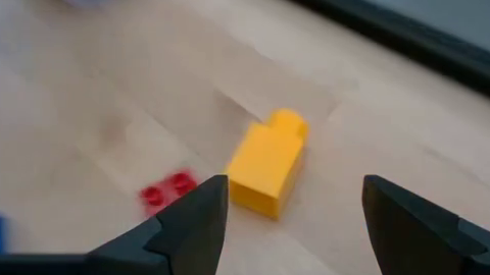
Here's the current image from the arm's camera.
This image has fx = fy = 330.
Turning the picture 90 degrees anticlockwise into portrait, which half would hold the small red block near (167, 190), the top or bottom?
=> Bottom.
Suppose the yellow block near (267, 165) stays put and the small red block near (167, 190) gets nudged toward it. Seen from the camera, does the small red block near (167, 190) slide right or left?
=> Right.
